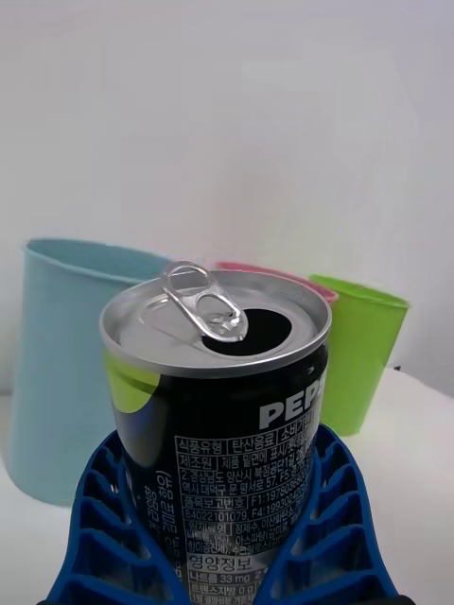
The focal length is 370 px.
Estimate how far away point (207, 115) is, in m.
0.499
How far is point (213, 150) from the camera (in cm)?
51.8
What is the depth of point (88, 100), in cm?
42.2
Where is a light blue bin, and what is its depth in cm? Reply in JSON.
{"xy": [57, 369], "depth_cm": 30.5}
